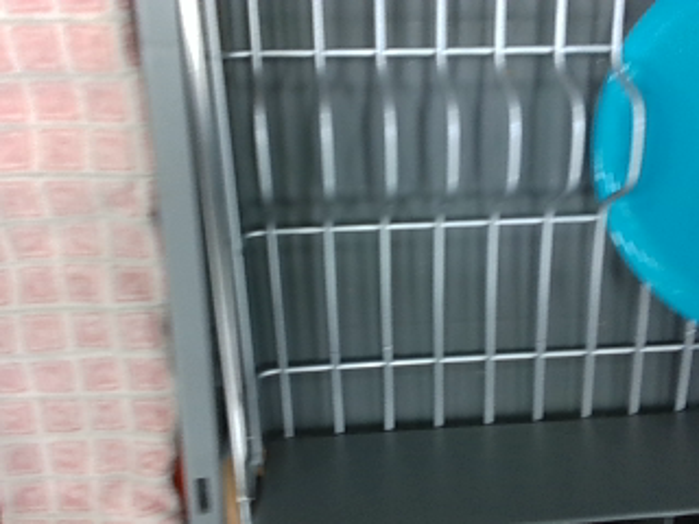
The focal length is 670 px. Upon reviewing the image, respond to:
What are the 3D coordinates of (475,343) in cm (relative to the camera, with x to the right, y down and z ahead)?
(7.0, 5.1, 40.8)

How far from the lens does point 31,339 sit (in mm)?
314

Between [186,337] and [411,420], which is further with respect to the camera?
[411,420]

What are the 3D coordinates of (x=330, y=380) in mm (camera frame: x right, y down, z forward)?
(-18, 73, 405)

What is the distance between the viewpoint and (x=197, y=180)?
10.97 inches

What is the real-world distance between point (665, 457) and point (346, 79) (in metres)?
0.269

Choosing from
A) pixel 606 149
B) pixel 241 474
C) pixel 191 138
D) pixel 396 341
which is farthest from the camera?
pixel 396 341

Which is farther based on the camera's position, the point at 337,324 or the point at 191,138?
the point at 337,324

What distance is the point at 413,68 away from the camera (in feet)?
1.182

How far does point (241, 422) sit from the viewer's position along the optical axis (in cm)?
31.2

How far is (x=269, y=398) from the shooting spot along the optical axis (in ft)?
1.310

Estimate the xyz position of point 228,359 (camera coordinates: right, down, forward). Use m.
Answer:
(-0.059, 0.044, 0.300)

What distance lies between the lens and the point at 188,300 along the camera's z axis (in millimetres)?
292

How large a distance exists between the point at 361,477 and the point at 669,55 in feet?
0.868

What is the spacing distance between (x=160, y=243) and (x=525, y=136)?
20.5 centimetres

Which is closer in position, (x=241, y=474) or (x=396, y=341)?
(x=241, y=474)

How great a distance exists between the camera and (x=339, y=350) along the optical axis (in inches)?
15.78

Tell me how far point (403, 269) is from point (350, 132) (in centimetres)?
8.6

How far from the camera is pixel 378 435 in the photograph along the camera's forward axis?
396 millimetres

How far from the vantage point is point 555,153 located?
378mm

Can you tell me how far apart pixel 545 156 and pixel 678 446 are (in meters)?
0.180

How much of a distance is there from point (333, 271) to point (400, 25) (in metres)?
0.136

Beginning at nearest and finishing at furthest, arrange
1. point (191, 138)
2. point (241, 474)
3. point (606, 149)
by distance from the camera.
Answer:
1. point (191, 138)
2. point (241, 474)
3. point (606, 149)
